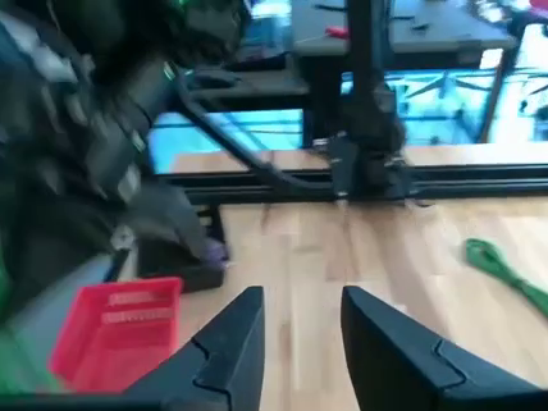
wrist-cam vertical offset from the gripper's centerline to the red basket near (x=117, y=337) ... 22.3 centimetres down.
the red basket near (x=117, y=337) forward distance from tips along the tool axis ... 30.3 centimetres.
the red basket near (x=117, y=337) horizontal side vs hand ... Left.
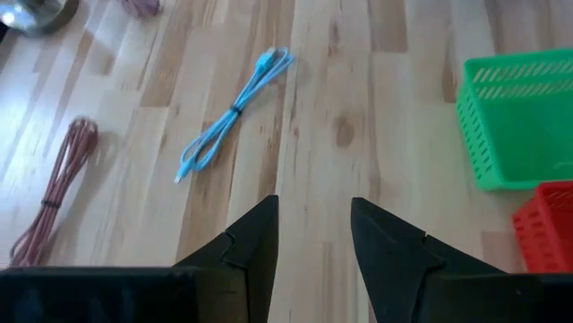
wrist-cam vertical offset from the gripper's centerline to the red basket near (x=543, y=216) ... 4.4 centimetres down.
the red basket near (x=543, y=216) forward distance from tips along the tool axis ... 7.5 centimetres.
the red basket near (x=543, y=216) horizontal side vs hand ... Right.
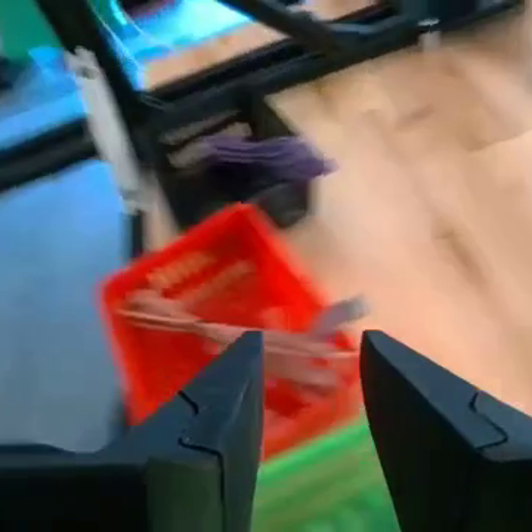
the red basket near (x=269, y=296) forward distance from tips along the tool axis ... 20.2 centimetres.
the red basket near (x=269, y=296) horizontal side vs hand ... Left.
